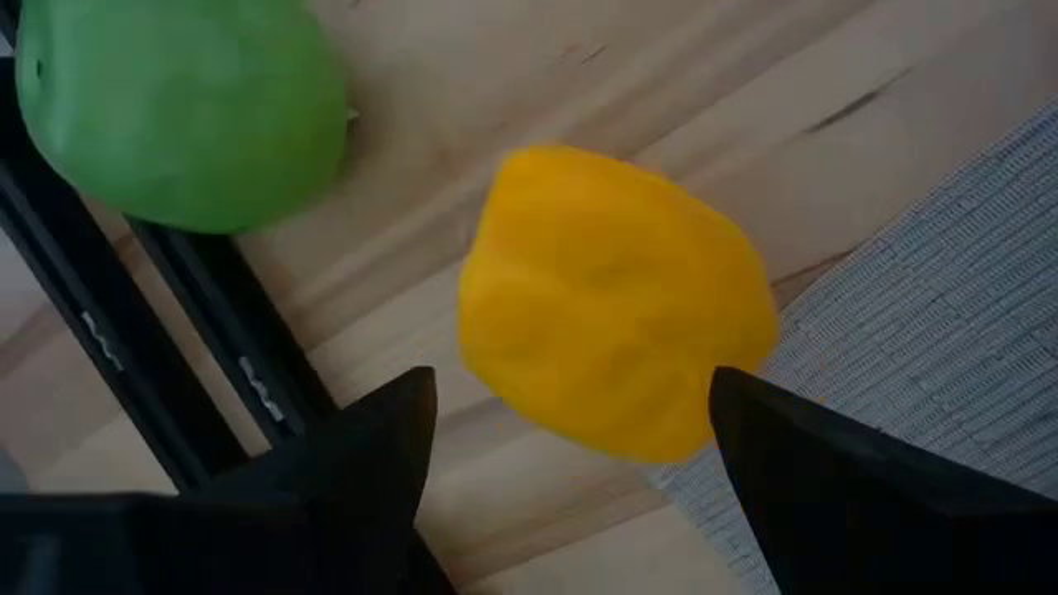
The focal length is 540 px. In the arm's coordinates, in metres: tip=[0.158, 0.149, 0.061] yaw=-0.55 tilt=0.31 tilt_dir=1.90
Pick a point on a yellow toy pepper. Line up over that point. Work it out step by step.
Yellow toy pepper: pixel (615, 296)
Spot straight below the gripper: (619, 320)
Error right in the picture ≈ 0.004 m
Error up in the picture ≈ 0.017 m
Picture right, in the arm's axes = (cos(yaw), sin(yaw)) = (cos(-0.55), sin(-0.55)) = (0.853, -0.523)
Picture up, in the arm's axes = (-sin(yaw), cos(yaw)) = (0.523, 0.853)
Move = error right · picture right + error up · picture up = 0.004 · (0.853, -0.523) + 0.017 · (0.523, 0.853) = (0.012, 0.012) m
Goal = tip + move = (0.158, 0.149) + (0.012, 0.012) = (0.170, 0.161) m
Distance to move = √(0.012² + 0.012²) = 0.017 m
Lined up to begin with (within 0.02 m)? 0.017 < 0.02, so yes
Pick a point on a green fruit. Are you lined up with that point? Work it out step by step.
Green fruit: pixel (182, 91)
Spot straight below the gripper: (619, 320)
Error right in the picture ≈ -0.111 m
Error up in the picture ≈ 0.069 m
Picture right, in the arm's axes = (cos(yaw), sin(yaw)) = (cos(-0.55), sin(-0.55)) = (0.853, -0.523)
Picture up, in the arm's axes = (-sin(yaw), cos(yaw)) = (0.523, 0.853)
Move = error right · picture right + error up · picture up = -0.111 · (0.853, -0.523) + 0.069 · (0.523, 0.853) = (-0.059, 0.117) m
Goal = tip + move = (0.158, 0.149) + (-0.059, 0.117) = (0.099, 0.266) m
Distance to move = √((-0.059)² + 0.117²) = 0.131 m
Lined up (within 0.02 m)? 0.131 ≥ 0.02, so no
